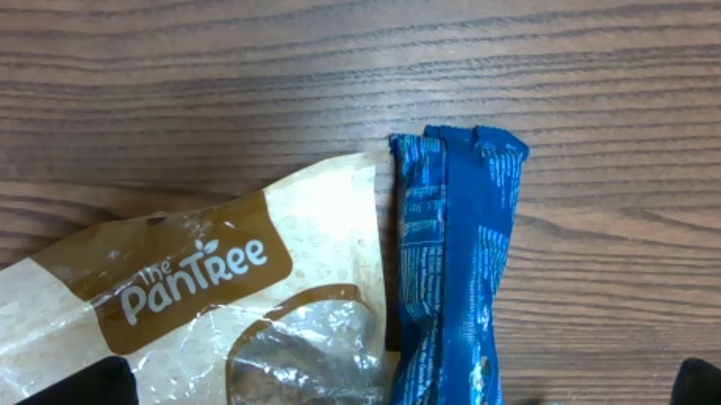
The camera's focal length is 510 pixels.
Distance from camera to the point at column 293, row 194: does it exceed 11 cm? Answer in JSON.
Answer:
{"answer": true}
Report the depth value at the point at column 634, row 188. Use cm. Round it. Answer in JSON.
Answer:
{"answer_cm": 25}
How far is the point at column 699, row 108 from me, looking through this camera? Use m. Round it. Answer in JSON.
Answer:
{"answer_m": 0.25}
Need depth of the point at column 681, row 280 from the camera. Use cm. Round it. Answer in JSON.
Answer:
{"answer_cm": 25}
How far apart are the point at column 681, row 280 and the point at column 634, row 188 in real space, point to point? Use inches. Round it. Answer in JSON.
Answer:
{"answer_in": 2}
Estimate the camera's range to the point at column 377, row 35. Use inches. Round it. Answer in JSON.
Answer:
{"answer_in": 9}
